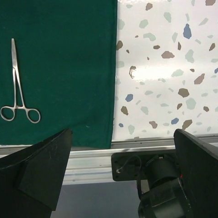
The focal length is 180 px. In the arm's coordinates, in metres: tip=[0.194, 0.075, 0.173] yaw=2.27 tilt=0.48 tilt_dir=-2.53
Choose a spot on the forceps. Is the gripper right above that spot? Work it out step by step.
Forceps: at (15, 62)
Going straight down, the gripper lands at: (119, 84)
Gap right in the image: about -0.162 m
Gap up in the image: about 0.039 m
Image right, in the arm's axes = (cos(yaw), sin(yaw)) = (cos(2.27), sin(2.27)) = (-0.644, 0.765)
Image up, in the arm's axes = (-sin(yaw), cos(yaw)) = (-0.765, -0.644)
Move = gap right * image right + gap up * image up = -0.162 * (-0.644, 0.765) + 0.039 * (-0.765, -0.644) = (0.074, -0.149) m
New position = tip + move = (0.194, 0.075) + (0.074, -0.149) = (0.268, -0.074) m
Length of the move = sqrt(0.074^2 + (-0.149)^2) = 0.166 m
Lined up (within 0.02 m)? 0.166 >= 0.02, so no
